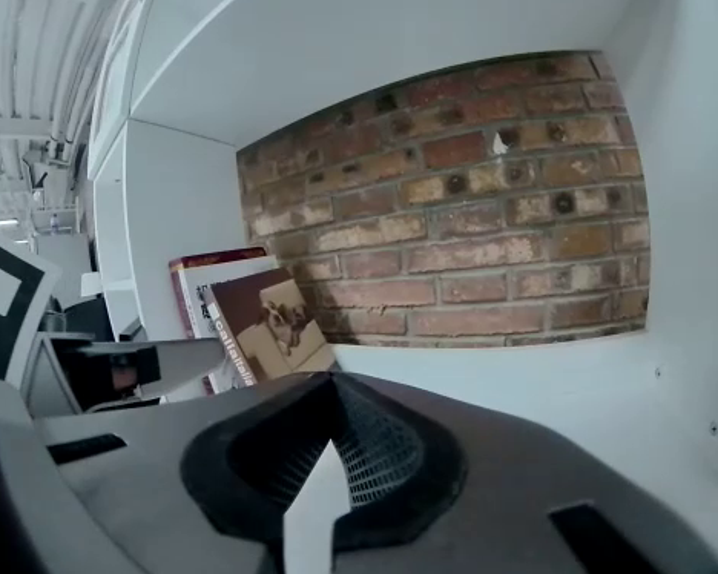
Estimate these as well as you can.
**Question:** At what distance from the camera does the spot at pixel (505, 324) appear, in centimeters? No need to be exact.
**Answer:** Around 38 centimeters.

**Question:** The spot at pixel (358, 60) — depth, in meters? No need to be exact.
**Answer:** The camera is 0.23 meters from the spot at pixel (358, 60).

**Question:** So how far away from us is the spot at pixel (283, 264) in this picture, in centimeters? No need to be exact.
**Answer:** Roughly 52 centimeters from the viewpoint.

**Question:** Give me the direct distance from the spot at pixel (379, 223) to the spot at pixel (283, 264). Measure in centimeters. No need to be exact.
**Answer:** About 25 centimeters.

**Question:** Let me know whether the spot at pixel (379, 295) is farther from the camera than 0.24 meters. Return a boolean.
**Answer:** True

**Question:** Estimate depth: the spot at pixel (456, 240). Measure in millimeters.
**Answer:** Approximately 377 millimeters.

